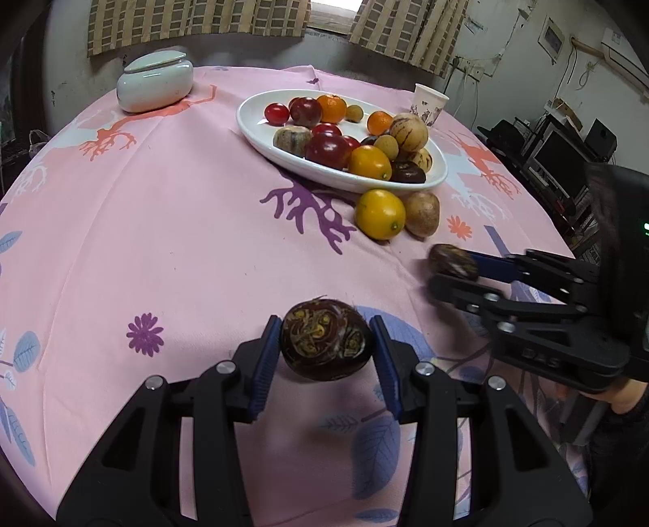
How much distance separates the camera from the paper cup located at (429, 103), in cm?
38 centimeters
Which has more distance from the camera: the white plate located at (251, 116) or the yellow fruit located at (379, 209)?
the white plate
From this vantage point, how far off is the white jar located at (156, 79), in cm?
23 centimeters
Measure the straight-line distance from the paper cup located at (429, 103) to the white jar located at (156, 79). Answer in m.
0.47 meters
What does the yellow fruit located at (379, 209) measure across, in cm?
4 centimeters
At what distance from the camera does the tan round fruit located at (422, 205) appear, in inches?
8 inches
